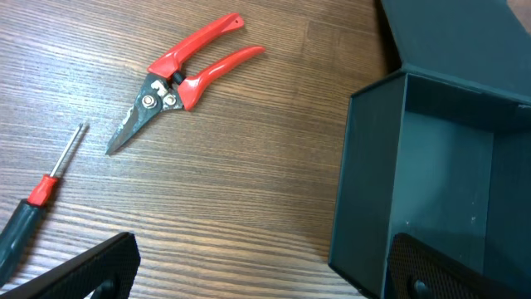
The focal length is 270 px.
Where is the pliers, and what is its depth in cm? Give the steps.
Location: (159, 99)
Endpoints: (154, 61), (191, 108)
Apparent span = √((191 − 154)² + (108 − 61)²) = 60 px
Actual span ≈ 5.1 cm
Depth = focal length × actual span / apparent span = 270 × 5.1 / 60 = 22.9 cm
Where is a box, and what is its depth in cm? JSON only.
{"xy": [436, 177], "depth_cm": 30.5}
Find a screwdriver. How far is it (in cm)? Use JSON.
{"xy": [26, 216], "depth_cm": 20.9}
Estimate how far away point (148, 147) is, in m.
0.244
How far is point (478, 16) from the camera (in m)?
0.297
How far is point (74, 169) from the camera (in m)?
0.230
